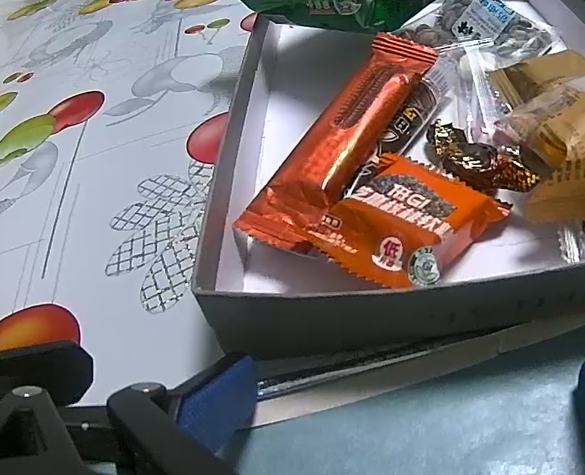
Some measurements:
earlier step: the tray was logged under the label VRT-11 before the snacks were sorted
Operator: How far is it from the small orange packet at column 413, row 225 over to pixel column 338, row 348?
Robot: 4.6 centimeters
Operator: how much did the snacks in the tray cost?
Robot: can't tell from the photo
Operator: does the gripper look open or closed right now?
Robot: it looks open
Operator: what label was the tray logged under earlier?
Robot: the tray was logged under VRT-11.
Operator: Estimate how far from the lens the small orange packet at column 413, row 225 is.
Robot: 17.1 centimeters
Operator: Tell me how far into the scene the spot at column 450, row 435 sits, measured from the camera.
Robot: 14.4 centimeters
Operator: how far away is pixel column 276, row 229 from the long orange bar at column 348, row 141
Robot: 4.7 centimeters
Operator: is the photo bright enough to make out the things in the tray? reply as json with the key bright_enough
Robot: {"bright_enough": true}
